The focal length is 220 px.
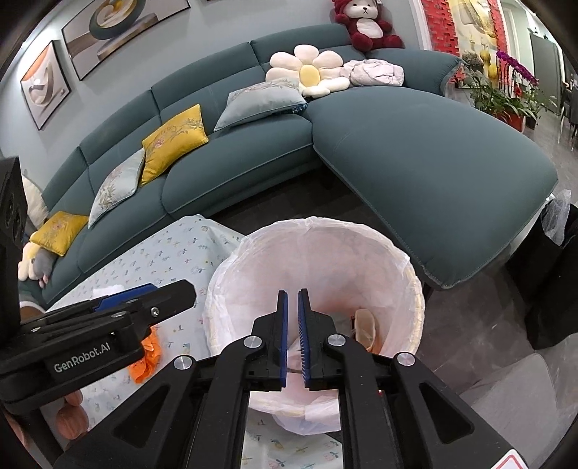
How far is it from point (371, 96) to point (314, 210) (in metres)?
0.602

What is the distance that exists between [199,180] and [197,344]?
721 millimetres

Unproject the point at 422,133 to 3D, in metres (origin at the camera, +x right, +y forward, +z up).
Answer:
(0.368, 0.489, 0.303)

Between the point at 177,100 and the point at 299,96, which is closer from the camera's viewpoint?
the point at 299,96

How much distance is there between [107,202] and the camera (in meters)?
0.869

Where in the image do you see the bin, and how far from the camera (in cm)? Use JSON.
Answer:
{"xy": [325, 260], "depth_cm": 34.9}

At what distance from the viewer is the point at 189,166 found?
33.47 inches

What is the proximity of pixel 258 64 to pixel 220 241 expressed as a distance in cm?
130.6

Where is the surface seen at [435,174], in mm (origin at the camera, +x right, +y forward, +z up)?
(314, 394, 148)

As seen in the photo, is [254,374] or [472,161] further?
[472,161]

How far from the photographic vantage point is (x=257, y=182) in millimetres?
922

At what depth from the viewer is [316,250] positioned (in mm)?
336

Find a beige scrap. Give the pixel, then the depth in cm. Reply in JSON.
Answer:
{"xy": [367, 328], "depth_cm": 35.4}

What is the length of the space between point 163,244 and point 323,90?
1102 mm

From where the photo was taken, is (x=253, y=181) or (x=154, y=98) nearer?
(x=253, y=181)

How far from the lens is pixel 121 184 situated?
880 millimetres

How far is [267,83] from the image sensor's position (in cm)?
89.7

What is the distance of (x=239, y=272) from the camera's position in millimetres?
300

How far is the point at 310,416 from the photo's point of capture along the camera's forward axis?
151 mm
